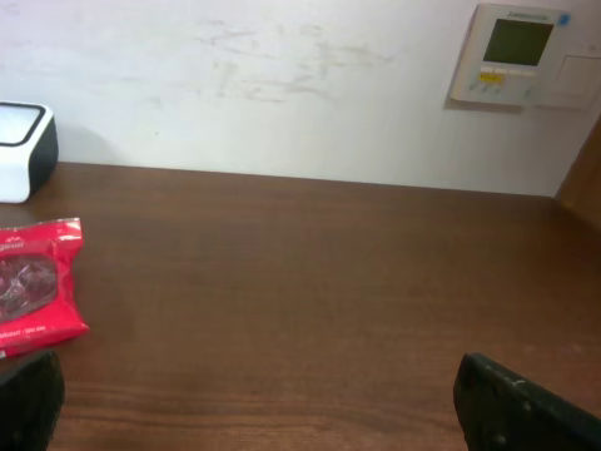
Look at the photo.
For the fingers to line up with the packet at <8, 313>, the hand should shift 18 centimeters left.
Projected onto the approach axis, the distance from the fingertips to the packet at <8, 313> comes to 17 centimeters.
